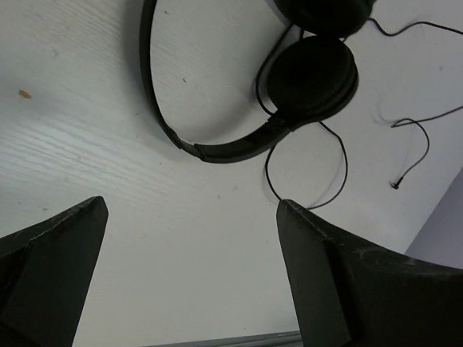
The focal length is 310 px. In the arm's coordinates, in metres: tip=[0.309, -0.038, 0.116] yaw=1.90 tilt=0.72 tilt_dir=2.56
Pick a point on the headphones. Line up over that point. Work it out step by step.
Headphones: at (330, 6)
Spot straight below the gripper: (116, 141)
Gap right in the image ≈ 0.151 m
Gap up in the image ≈ 0.085 m
Image right, in the arm's axes = (cos(yaw), sin(yaw)) = (cos(1.90), sin(1.90)) = (-0.323, 0.946)
Image up, in the arm's axes = (-sin(yaw), cos(yaw)) = (-0.946, -0.323)
Move = gap right × image right + gap up × image up = 0.151 × (-0.323, 0.946) + 0.085 × (-0.946, -0.323) = (-0.129, 0.115) m
Goal = tip + move = (0.309, -0.038) + (-0.129, 0.115) = (0.180, 0.077) m
Distance to move = √((-0.129)² + 0.115²) = 0.173 m
Already lined up (within 0.02 m)? 0.173 ≥ 0.02, so no
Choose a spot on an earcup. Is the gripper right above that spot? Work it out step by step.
Earcup: at (313, 78)
Spot straight below the gripper: (116, 141)
Gap right in the image ≈ 0.139 m
Gap up in the image ≈ 0.037 m
Image right, in the arm's axes = (cos(yaw), sin(yaw)) = (cos(1.90), sin(1.90)) = (-0.323, 0.946)
Image up, in the arm's axes = (-sin(yaw), cos(yaw)) = (-0.946, -0.323)
Move = gap right × image right + gap up × image up = 0.139 × (-0.323, 0.946) + 0.037 × (-0.946, -0.323) = (-0.080, 0.120) m
Goal = tip + move = (0.309, -0.038) + (-0.080, 0.120) = (0.229, 0.082) m
Distance to move = √((-0.080)² + 0.120²) = 0.144 m
Lined up (within 0.02 m)? 0.144 ≥ 0.02, so no
